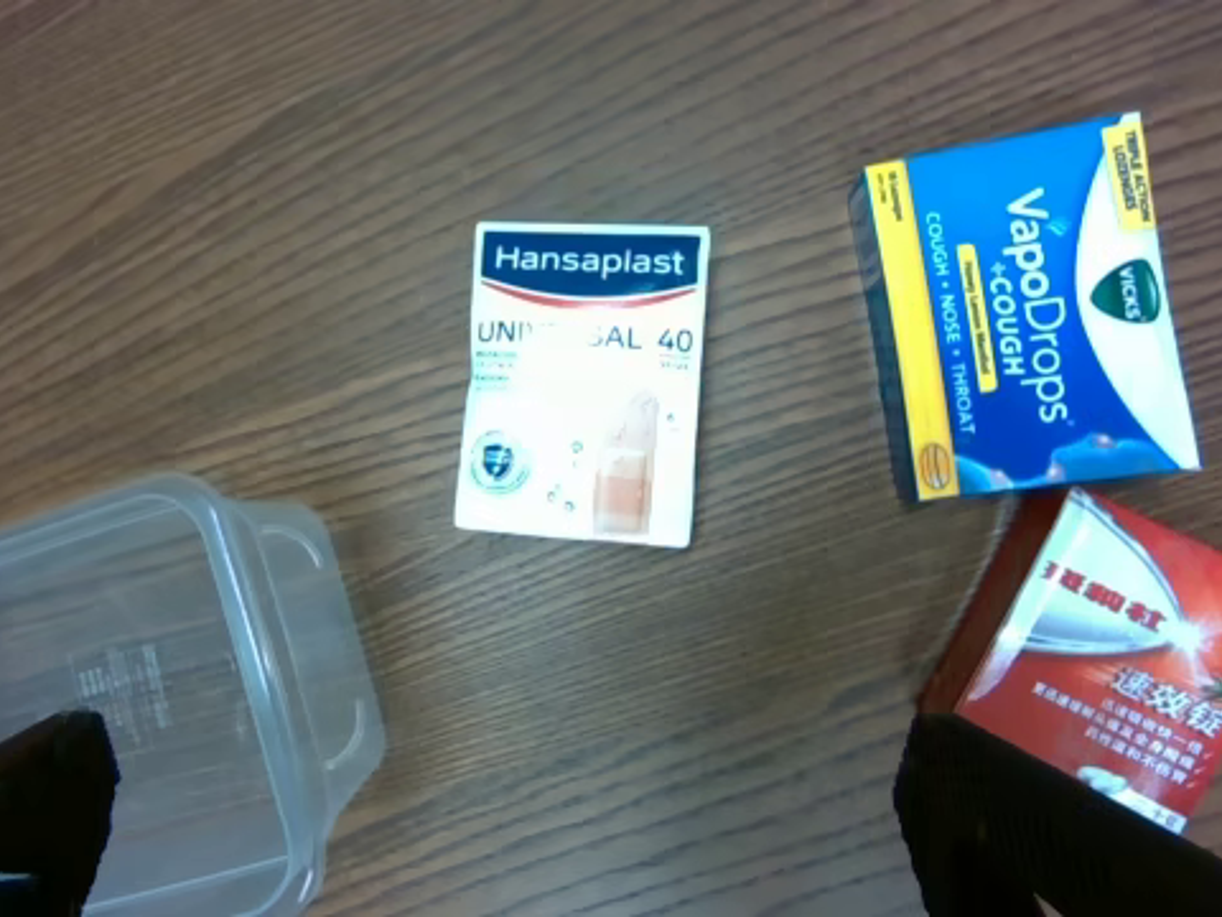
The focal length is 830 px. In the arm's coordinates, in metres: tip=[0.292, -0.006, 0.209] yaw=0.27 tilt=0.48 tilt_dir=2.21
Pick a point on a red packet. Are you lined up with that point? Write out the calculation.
Red packet: pixel (1126, 627)
Spot straight below the gripper: (604, 559)
Gap right in the image ≈ 0.160 m
Gap up in the image ≈ -0.013 m
Image right, in the arm's axes = (cos(yaw), sin(yaw)) = (cos(0.27), sin(0.27)) = (0.964, 0.267)
Image up, in the arm's axes = (-sin(yaw), cos(yaw)) = (-0.267, 0.964)
Move = gap right · image right + gap up · image up = 0.160 · (0.964, 0.267) + (-0.013) · (-0.267, 0.964) = (0.158, 0.030) m
Goal = tip + move = (0.292, -0.006) + (0.158, 0.030) = (0.450, 0.024) m
Distance to move = √(0.158² + 0.030²) = 0.161 m
Lined up (within 0.02 m)? 0.161 ≥ 0.02, so no
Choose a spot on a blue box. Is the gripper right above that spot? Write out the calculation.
Blue box: pixel (1006, 225)
Spot straight below the gripper: (604, 559)
Gap right in the image ≈ 0.127 m
Gap up in the image ≈ 0.111 m
Image right, in the arm's axes = (cos(yaw), sin(yaw)) = (cos(0.27), sin(0.27)) = (0.964, 0.267)
Image up, in the arm's axes = (-sin(yaw), cos(yaw)) = (-0.267, 0.964)
Move = gap right · image right + gap up · image up = 0.127 · (0.964, 0.267) + 0.111 · (-0.267, 0.964) = (0.093, 0.141) m
Goal = tip + move = (0.292, -0.006) + (0.093, 0.141) = (0.385, 0.135) m
Distance to move = √(0.093² + 0.141²) = 0.169 m
Lined up (within 0.02 m)? 0.169 ≥ 0.02, so no
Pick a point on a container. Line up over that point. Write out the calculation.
Container: pixel (148, 607)
Spot straight below the gripper: (604, 559)
Gap right in the image ≈ -0.189 m
Gap up in the image ≈ -0.027 m
Image right, in the arm's axes = (cos(yaw), sin(yaw)) = (cos(0.27), sin(0.27)) = (0.964, 0.267)
Image up, in the arm's axes = (-sin(yaw), cos(yaw)) = (-0.267, 0.964)
Move = gap right · image right + gap up · image up = -0.189 · (0.964, 0.267) + (-0.027) · (-0.267, 0.964) = (-0.175, -0.076) m
Goal = tip + move = (0.292, -0.006) + (-0.175, -0.076) = (0.117, -0.082) m
Distance to move = √((-0.175)² + (-0.076)²) = 0.191 m
Lined up before moving (within 0.02 m)? 0.191 ≥ 0.02, so no
